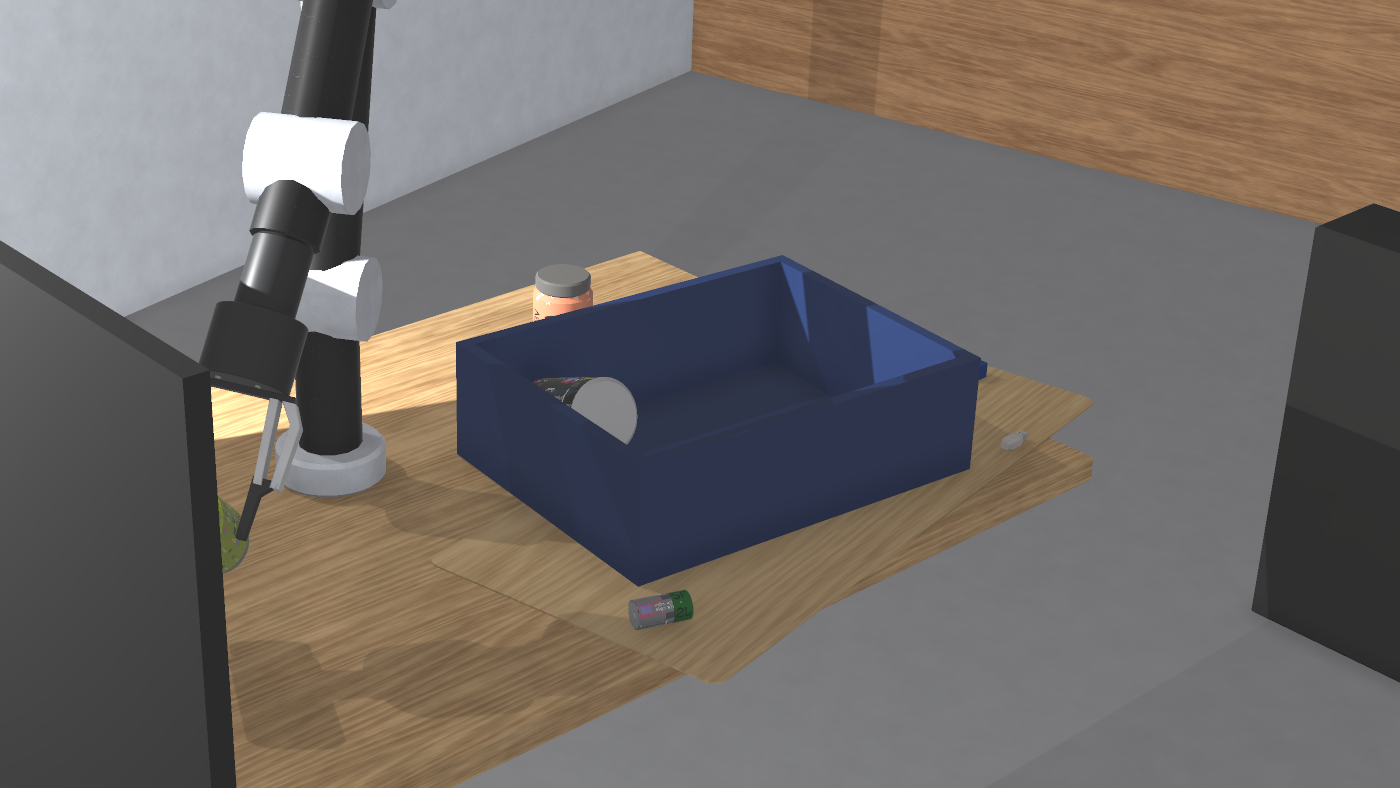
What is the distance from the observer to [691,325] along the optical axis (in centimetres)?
232.5

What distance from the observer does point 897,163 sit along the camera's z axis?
5.645m

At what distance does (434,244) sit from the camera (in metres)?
5.069

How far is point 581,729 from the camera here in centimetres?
340.4

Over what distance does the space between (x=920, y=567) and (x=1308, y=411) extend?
0.702 m

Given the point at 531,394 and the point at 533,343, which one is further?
the point at 533,343

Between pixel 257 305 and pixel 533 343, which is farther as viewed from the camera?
pixel 533 343

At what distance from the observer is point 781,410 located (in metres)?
2.320

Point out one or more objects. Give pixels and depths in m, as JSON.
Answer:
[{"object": "plug", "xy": [1013, 440], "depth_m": 2.261}]

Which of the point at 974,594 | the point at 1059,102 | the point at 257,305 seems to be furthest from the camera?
the point at 1059,102

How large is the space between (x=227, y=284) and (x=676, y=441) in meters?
2.774

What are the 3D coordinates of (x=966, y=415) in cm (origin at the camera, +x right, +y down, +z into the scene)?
(25.6, 2.1, 219.3)

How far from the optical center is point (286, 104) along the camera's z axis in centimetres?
192.7

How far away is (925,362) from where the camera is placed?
2221mm

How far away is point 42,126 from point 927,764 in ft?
7.035

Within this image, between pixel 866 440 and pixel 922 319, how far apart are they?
8.883 feet

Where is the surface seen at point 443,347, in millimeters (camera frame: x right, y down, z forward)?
(-274, -50, 2437)

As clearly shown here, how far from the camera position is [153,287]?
471.2 centimetres
